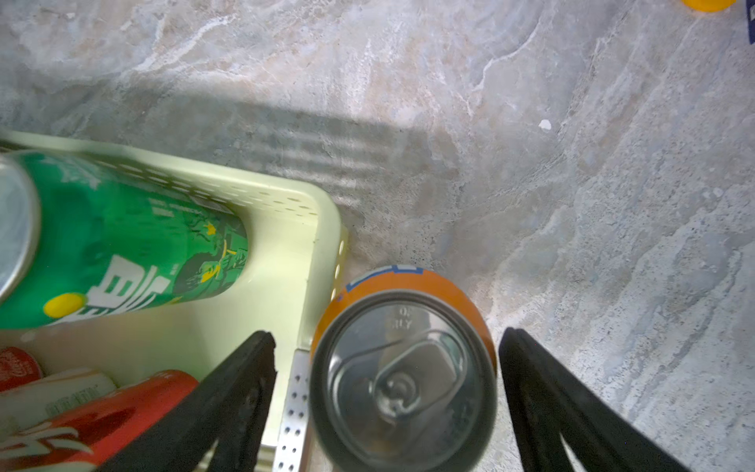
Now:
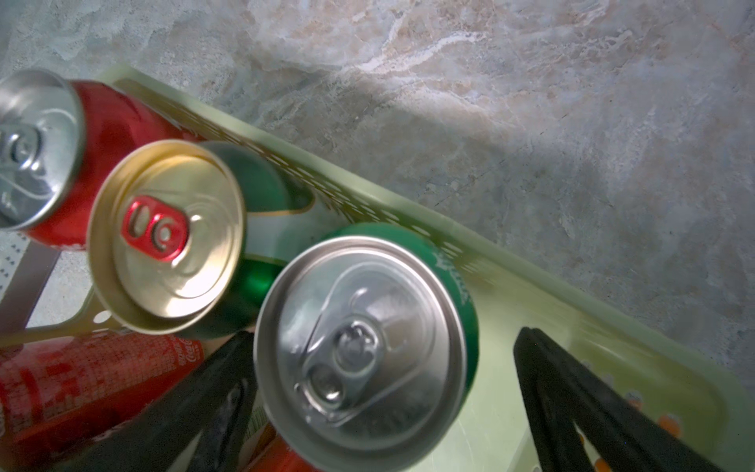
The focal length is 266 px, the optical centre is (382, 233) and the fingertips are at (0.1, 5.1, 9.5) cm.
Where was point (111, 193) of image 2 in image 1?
out of view
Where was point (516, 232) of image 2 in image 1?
[293, 167]
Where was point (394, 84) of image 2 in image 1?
[169, 75]
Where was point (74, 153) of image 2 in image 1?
out of view
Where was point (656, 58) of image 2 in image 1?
[362, 4]
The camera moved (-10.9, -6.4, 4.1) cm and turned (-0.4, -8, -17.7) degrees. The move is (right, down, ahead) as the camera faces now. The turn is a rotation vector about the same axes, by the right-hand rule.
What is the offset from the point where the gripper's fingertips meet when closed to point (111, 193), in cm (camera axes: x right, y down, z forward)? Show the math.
Same point in image 1: out of view, so can't triangulate
Depth by eye: about 8.2 cm
Right of the camera: about -8.4 cm
Down from the camera: about -1.1 cm
From the fingertips = (right, down, depth) - fingertips = (-8.4, -1.1, 8.2) - (0.1, 5.1, 9.5) = (-8.5, -6.2, -1.3) cm
Would closing now pinch that exact spot? no
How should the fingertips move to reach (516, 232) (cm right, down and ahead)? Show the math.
Same point in image 1: (293, 167)
Lens distortion: small
Without the rotation = (293, 167) rotated by (0.4, 8, 17.7) degrees = (356, 149)
Disparity in x = 356 - 516 = -160 px
Pixels from centre = 356 - 382 = -26 px
Depth = (focal length * move right - pixels from centre * move ahead) / disparity = (266 * (-10.9) - (-26) * 4.1) / (-160) = (-2899.4 - (-106.6)) / (-160) = -2792.8 / (-160) = 17.5 cm
Right of the camera = (x - centre x) * depth / focal length = (516 - 382) * 17.5 / 266 = 8.8 cm
Down from the camera = (y - centre y) * depth / focal length = (232 - 233) * 17.5 / 266 = -0.1 cm
From the fingertips = (right, down, depth) - fingertips = (8.8, -0.1, 17.5) - (0.1, 5.1, 9.5) = (8.7, -5.2, 8.0) cm
Would closing now pinch that exact spot? no
